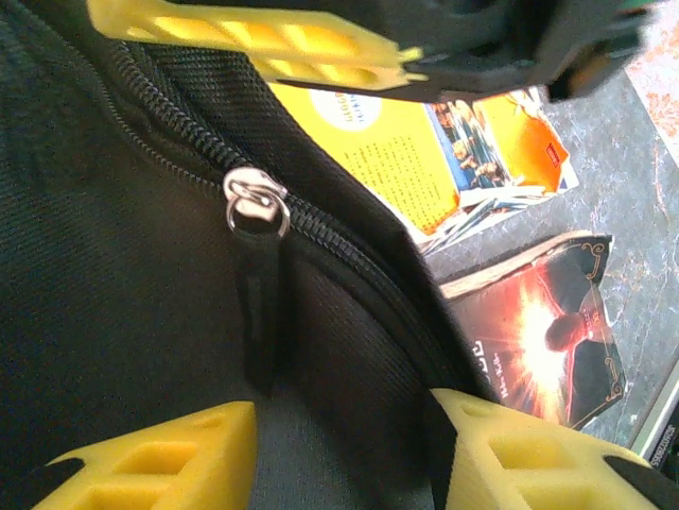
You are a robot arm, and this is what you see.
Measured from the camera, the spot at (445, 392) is 82 mm away.
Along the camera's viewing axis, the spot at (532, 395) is 295 mm out.
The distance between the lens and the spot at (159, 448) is 67 mm.
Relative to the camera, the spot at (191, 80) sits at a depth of 84 mm.
